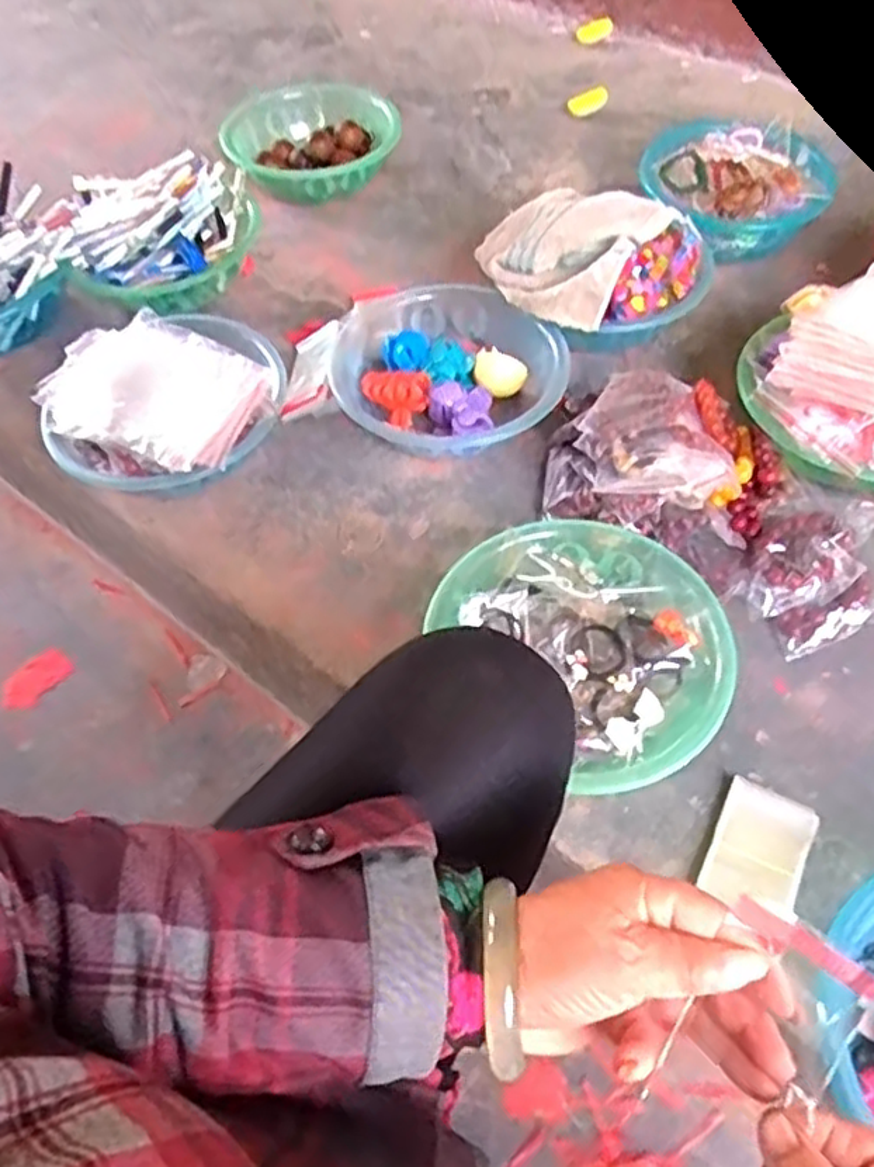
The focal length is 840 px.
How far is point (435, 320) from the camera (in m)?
0.852
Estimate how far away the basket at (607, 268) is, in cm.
92.8
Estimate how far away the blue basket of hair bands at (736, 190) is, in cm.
104.0
